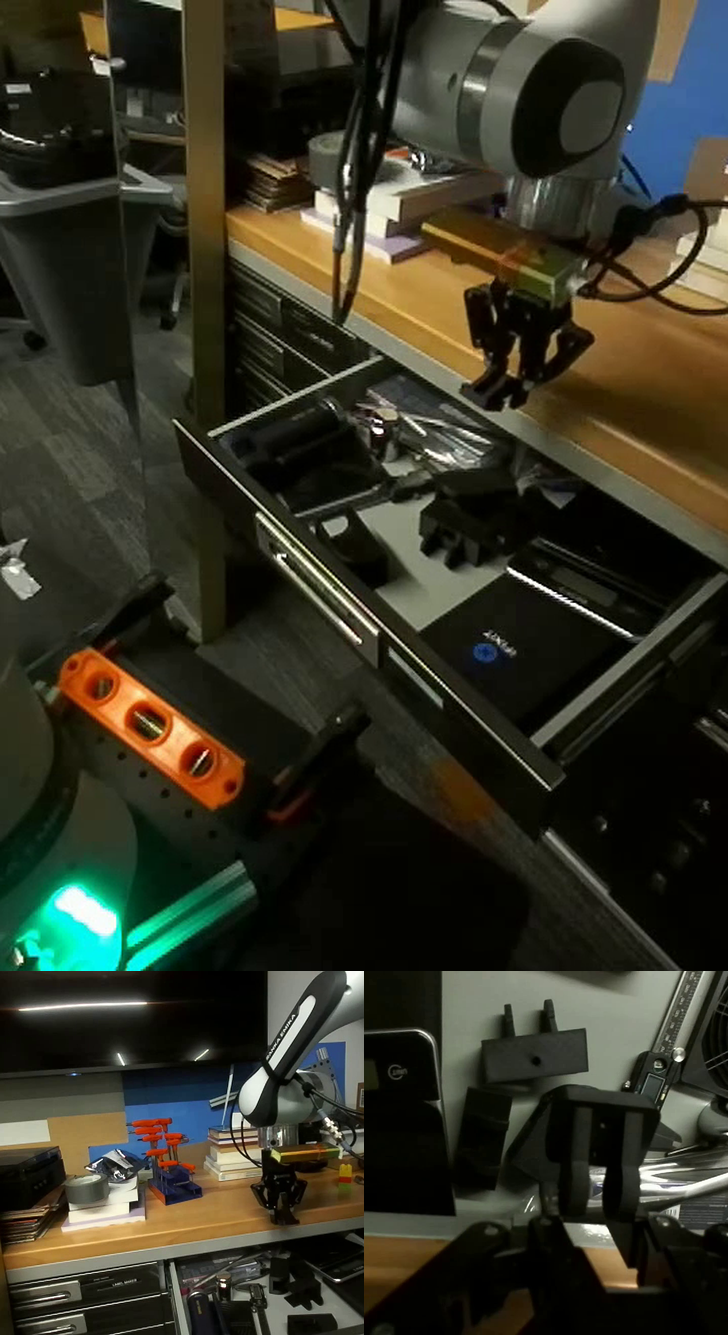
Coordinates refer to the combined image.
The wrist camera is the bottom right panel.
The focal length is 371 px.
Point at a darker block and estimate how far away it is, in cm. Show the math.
Location: (484, 1137)
Edges: (458, 1135), (504, 1144)
Span in pixels = √((504 - 458)² + (1144 - 1135)²) = 47 px
True span ≈ 3.5 cm
Distance from the camera = focal length × true span / span in pixels = 371 × 3.5 / 47 = 27.6 cm
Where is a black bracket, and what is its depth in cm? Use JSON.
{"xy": [603, 1099], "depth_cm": 13.5}
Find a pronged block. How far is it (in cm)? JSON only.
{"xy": [536, 1054], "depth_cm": 26.5}
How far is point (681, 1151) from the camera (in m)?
0.320
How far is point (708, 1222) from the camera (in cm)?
30.6
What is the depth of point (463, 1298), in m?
0.100
